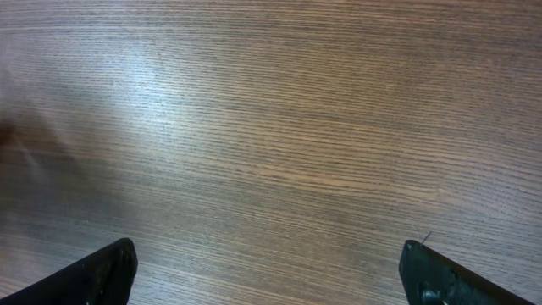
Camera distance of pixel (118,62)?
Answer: ~22.3 centimetres
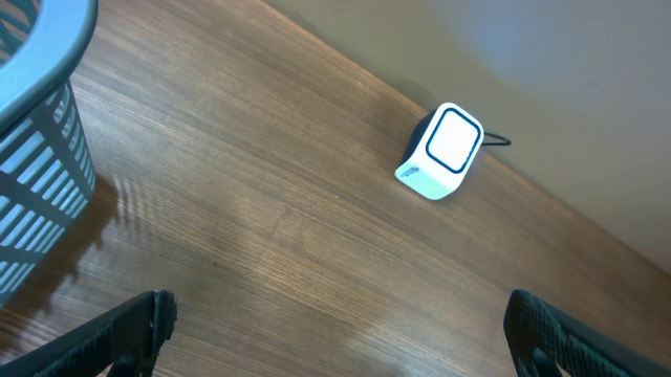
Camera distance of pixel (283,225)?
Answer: ~44.5 centimetres
